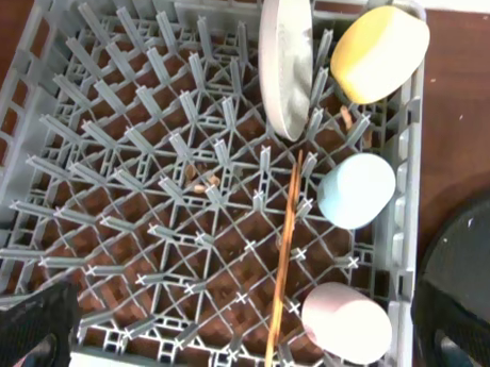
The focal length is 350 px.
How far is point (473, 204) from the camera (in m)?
0.45
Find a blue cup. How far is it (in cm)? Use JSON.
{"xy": [357, 189], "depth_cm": 34.1}
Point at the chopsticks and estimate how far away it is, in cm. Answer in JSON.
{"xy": [284, 250], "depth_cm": 42.1}
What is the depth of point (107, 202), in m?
0.46
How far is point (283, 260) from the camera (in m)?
0.42
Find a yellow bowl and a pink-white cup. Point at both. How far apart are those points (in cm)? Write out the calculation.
Yellow bowl: pixel (379, 53), depth ≈ 38.2 cm
Pink-white cup: pixel (347, 321), depth ≈ 32.2 cm
Difference in the image plane ≈ 27.7 cm
Depth difference = 38.2 − 32.2 = 6.0 cm
Total distance = √(difference in the image plane² + depth difference²) = √(27.7² + 6.0²) = 28.3 cm
